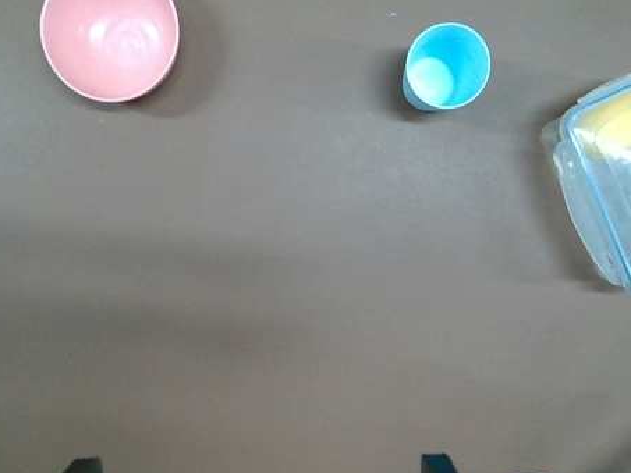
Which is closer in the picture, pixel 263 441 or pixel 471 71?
pixel 471 71

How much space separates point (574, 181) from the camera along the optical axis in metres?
0.530

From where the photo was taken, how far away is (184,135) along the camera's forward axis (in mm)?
584

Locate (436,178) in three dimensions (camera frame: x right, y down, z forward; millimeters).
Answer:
(130, -62, 590)

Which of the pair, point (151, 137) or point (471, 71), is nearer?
point (471, 71)

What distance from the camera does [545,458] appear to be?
0.615 metres

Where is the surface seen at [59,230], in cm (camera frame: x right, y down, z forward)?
(-28.5, -0.7, 59.0)

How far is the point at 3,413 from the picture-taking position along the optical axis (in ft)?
1.986

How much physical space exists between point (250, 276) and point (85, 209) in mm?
196

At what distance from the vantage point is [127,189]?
587mm

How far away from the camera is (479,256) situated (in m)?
0.596

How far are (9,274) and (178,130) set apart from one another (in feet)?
0.832

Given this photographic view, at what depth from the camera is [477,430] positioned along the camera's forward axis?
0.611 meters

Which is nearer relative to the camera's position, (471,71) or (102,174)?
(471,71)

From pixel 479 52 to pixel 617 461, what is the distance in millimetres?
486

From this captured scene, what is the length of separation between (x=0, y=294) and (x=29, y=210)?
4.04 inches

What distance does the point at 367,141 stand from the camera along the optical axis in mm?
586

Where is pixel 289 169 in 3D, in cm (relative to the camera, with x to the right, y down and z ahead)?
(-2.9, -7.2, 58.7)

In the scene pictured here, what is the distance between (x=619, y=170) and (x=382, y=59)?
0.259 metres

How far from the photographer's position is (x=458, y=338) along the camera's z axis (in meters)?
0.603

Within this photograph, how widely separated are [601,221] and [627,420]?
0.260 m
